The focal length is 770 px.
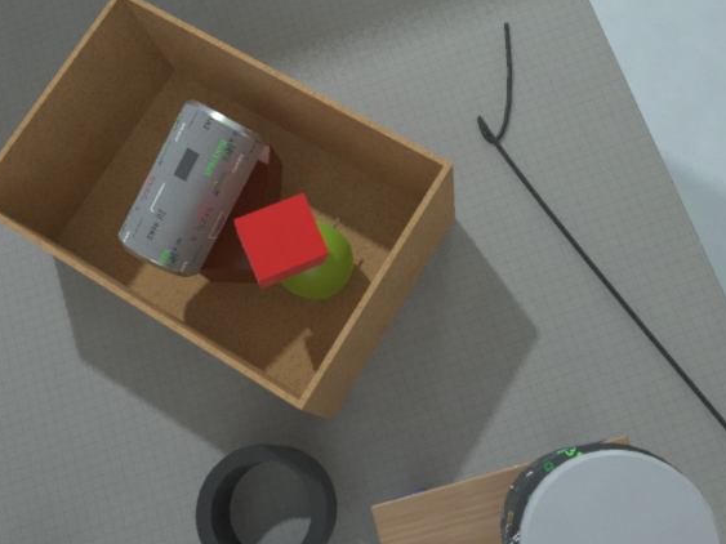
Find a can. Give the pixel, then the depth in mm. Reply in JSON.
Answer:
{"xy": [190, 190], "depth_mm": 569}

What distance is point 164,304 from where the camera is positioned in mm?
670

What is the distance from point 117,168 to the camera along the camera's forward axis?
70.8 cm

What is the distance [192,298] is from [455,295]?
0.23m

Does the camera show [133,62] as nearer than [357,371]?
No

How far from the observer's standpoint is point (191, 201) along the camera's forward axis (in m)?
0.57

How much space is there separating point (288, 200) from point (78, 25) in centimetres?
36.0

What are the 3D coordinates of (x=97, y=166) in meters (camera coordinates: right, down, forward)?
(-0.235, -0.093, 0.696)

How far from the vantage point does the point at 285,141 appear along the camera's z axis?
69.3cm

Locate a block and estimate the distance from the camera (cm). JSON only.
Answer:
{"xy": [281, 240], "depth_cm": 53.4}

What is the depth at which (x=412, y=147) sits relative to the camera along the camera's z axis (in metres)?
0.55

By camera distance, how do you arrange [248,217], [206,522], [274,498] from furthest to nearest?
[274,498] > [206,522] > [248,217]

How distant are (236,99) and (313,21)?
106mm

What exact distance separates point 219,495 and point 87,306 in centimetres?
21.2

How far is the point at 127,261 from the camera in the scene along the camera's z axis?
2.246 ft

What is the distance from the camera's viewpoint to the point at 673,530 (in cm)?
28.9

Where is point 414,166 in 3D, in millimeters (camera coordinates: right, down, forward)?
(39, -79, 583)

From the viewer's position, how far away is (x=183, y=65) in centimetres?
69.3

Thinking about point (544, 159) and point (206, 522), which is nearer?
point (206, 522)
